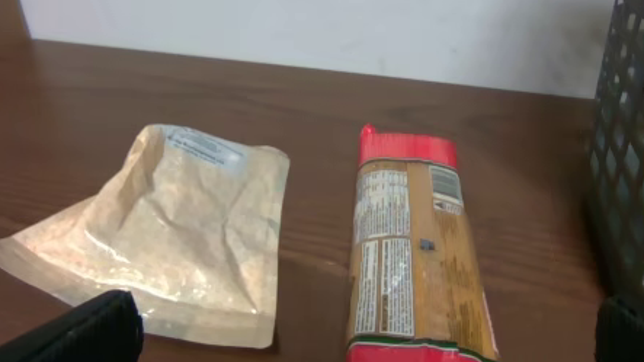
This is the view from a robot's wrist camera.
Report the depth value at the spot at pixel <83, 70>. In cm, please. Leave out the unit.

61.0

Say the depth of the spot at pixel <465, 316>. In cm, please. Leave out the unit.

26.8

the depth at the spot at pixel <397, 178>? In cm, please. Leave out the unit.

36.9

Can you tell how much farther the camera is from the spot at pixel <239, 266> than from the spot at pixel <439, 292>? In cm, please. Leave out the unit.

4.7

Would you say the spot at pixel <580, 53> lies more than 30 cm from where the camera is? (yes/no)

Yes.

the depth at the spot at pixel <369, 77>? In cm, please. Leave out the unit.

61.0

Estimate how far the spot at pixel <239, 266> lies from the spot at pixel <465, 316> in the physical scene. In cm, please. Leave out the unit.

14.9

